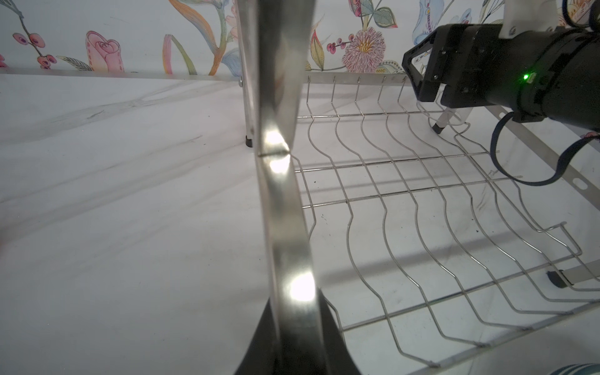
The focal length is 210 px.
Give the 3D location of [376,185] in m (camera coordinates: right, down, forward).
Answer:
(0.099, 0.004, 0.261)

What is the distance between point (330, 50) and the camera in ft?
1.331

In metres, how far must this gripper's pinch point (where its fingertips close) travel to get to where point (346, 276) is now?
0.123

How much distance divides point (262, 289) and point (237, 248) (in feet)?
0.140

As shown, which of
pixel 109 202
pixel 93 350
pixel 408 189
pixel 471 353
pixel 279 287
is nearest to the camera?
pixel 279 287

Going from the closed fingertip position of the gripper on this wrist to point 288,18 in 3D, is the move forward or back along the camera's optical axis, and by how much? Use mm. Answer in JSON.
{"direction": "back", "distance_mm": 47}

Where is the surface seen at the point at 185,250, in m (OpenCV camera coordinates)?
(-0.103, 0.059, 0.195)

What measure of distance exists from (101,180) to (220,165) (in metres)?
0.119

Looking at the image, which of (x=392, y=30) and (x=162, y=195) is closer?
(x=162, y=195)

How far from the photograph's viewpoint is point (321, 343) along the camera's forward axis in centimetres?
6.5

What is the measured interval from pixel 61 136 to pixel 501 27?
1.524 ft

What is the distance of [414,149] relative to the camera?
1.028 feet

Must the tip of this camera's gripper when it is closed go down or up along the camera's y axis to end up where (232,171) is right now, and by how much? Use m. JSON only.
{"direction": "up", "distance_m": 0.063}

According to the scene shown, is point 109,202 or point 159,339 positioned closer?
point 159,339

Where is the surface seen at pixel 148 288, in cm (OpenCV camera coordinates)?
(-12.3, 8.3, 17.5)

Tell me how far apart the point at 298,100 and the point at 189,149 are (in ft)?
0.776

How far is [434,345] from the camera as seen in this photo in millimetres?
180

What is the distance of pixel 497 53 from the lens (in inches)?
7.50

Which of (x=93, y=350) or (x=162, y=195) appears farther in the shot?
(x=162, y=195)

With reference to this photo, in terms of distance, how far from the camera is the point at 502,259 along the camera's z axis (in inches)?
9.19

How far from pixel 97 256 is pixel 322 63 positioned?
0.430m

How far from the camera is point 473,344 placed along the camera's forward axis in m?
0.185

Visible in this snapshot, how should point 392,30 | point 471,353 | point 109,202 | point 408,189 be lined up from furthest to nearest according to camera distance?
point 392,30
point 408,189
point 109,202
point 471,353

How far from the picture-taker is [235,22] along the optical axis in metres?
0.342

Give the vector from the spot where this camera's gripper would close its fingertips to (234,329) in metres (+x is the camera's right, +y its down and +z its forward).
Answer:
(-0.049, 0.059, 0.074)

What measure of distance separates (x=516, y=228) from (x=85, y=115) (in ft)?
1.831

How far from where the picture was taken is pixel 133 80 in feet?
1.049
